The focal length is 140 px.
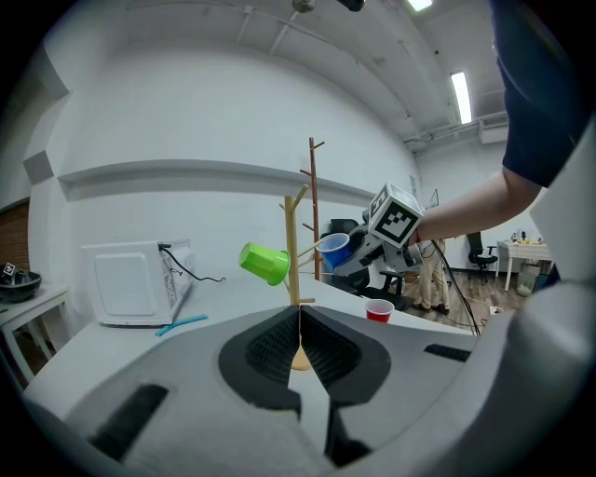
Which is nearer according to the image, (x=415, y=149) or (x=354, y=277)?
(x=354, y=277)

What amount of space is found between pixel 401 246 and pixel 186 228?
3.531 ft

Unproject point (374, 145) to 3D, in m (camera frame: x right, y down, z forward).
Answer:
(1.160, -1.350, 1.701)

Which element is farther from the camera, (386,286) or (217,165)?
(386,286)

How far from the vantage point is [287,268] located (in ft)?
0.828

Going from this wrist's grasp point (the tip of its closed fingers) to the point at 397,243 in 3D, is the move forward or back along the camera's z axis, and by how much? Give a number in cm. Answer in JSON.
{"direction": "forward", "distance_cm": 8.7}

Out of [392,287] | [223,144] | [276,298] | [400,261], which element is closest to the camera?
[400,261]

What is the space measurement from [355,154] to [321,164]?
0.618 meters

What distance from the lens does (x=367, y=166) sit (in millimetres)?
1554

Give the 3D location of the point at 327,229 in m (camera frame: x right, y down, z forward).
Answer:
(0.311, -0.075, 1.380)

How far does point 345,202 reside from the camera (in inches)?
59.67

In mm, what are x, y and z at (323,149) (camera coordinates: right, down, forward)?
(261, -836, 1199)

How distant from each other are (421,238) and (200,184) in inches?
45.22

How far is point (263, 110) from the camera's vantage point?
898 millimetres

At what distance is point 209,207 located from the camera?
866 millimetres

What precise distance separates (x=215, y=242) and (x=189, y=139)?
0.718m

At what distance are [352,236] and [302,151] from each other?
1.057m

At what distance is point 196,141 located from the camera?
2.254ft

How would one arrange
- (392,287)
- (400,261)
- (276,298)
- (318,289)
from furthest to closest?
(392,287) → (318,289) → (276,298) → (400,261)

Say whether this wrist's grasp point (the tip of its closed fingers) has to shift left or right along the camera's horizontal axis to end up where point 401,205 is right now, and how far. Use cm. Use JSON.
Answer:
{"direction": "right", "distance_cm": 14.5}

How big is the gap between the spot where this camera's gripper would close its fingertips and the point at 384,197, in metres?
0.198

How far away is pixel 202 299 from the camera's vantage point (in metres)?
0.509

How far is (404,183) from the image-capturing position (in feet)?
7.258

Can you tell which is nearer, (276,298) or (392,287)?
(276,298)

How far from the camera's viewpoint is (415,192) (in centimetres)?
256.1

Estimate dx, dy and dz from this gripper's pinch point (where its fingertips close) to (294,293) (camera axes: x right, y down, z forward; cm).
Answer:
(-1.1, 6.3, 17.1)

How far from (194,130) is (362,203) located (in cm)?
185.5
